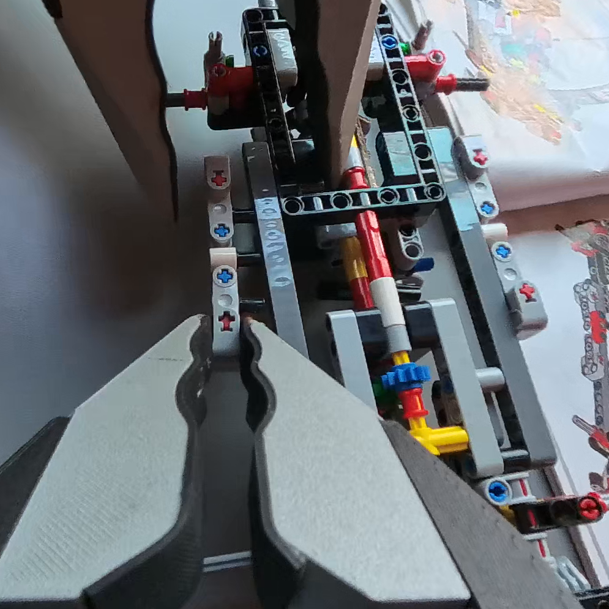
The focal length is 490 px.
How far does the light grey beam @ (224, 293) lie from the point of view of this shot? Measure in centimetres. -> About 14.7 centimeters.
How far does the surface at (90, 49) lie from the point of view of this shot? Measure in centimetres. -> About 12.9 centimeters.
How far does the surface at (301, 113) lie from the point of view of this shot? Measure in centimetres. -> About 19.4 centimeters.
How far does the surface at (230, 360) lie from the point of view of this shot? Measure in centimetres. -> About 13.9 centimeters.
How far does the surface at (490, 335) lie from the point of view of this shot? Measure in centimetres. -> About 16.3 centimeters.
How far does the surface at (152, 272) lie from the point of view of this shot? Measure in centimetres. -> About 19.0 centimeters.
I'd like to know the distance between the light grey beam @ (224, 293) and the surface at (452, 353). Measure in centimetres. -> About 7.0 centimeters.
